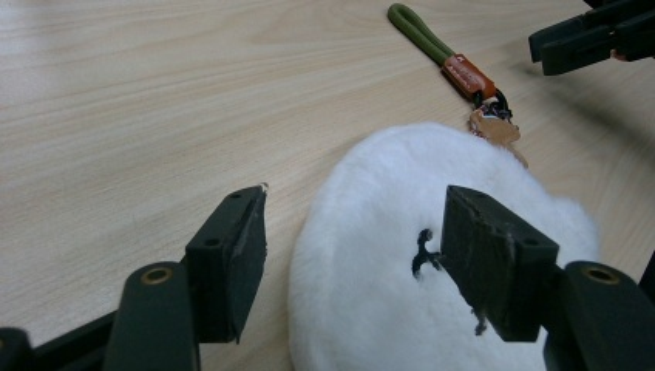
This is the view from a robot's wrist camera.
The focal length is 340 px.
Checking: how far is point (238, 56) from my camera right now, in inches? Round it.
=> Close to 7in.
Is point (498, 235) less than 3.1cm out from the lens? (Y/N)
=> N
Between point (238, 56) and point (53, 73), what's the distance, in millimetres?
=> approx 84mm
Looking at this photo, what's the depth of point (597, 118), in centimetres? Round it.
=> 30cm.
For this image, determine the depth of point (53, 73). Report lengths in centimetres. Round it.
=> Depth: 14cm.
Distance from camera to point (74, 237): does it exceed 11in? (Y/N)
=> N
